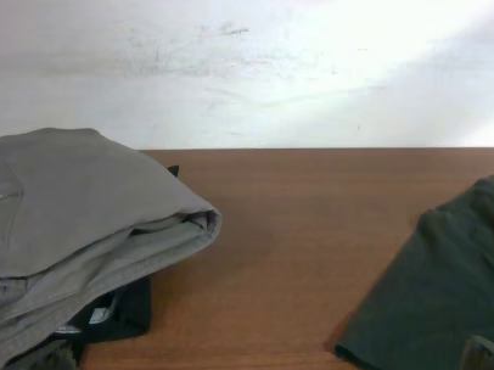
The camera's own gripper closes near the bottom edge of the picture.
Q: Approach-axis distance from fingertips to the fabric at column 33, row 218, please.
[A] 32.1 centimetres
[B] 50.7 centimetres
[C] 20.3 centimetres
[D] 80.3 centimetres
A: C
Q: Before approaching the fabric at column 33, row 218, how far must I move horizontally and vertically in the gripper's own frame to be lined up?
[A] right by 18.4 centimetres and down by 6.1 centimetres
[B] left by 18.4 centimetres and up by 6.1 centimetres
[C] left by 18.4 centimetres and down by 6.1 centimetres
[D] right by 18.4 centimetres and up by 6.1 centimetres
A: C
